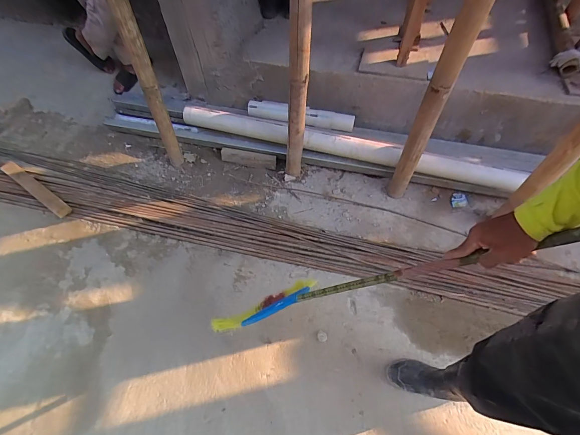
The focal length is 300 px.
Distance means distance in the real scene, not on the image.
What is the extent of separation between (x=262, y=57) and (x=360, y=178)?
87.6cm

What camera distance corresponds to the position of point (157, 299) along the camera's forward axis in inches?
47.24

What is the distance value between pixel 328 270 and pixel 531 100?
1.101 m

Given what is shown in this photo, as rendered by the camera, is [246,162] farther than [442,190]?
Yes

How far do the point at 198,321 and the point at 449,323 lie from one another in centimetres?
92.1

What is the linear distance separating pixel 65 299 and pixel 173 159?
30.75 inches

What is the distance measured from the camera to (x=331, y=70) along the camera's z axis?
1368mm

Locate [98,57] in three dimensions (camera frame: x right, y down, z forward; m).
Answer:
(-1.197, -1.001, 1.898)

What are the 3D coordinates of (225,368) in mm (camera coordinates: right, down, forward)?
(-221, 515, 1037)

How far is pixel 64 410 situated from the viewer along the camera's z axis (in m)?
0.985

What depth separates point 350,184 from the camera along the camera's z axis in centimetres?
143.2

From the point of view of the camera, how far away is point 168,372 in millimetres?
1038

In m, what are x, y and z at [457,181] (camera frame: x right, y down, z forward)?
(0.734, -0.159, 1.327)

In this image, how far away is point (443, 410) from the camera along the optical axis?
0.958 meters

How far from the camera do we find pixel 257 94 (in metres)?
1.598

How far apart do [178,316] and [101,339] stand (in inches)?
11.35

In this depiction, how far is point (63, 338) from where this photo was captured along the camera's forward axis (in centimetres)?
111.2

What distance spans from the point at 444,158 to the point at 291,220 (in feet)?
2.304

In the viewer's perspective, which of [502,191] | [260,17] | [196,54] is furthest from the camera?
[260,17]

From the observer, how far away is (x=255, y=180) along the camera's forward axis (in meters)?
1.457

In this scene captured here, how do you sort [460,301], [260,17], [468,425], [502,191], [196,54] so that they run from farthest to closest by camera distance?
[260,17] → [196,54] → [502,191] → [460,301] → [468,425]

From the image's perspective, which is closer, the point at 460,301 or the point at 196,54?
the point at 460,301

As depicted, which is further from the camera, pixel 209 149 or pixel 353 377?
pixel 209 149
